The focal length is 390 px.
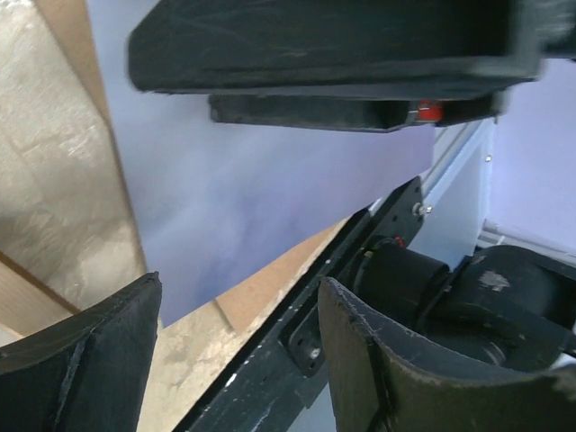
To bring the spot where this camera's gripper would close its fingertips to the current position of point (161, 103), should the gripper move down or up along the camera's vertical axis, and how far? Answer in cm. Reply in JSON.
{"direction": "up", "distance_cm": 7.3}

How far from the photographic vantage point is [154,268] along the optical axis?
18.0cm

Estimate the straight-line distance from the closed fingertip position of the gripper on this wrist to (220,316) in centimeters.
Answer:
9.1

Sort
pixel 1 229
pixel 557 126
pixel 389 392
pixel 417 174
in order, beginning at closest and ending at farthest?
pixel 389 392, pixel 1 229, pixel 417 174, pixel 557 126

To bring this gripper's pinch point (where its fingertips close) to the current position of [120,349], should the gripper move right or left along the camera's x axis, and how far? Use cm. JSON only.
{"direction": "left", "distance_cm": 2.6}

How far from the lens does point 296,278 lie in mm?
279

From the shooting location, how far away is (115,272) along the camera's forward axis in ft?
0.55

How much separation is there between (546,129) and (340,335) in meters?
0.48

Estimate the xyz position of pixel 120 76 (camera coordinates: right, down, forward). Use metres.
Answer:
(-0.064, -0.054, 0.143)

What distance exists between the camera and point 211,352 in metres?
0.23

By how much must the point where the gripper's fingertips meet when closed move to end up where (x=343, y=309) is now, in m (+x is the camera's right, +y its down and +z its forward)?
(0.034, 0.000, -0.039)

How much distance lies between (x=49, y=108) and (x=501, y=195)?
0.59 m

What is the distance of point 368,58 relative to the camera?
0.07m

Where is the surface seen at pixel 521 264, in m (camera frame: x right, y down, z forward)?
(0.153, 0.032, 0.263)

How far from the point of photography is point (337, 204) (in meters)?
0.28

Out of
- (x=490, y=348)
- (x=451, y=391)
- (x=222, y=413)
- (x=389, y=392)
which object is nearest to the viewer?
(x=451, y=391)

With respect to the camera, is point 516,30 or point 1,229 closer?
point 516,30

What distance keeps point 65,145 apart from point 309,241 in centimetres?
17.1

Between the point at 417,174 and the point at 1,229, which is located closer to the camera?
the point at 1,229

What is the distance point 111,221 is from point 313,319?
186mm

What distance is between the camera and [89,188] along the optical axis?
5.86 inches

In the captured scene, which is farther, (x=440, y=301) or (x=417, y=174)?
(x=417, y=174)

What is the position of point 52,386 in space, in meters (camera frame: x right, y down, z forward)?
(-0.042, 0.030, 0.065)

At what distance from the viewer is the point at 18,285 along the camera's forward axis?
120 mm

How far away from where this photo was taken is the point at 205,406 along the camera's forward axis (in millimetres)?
246

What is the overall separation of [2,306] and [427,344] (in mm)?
128
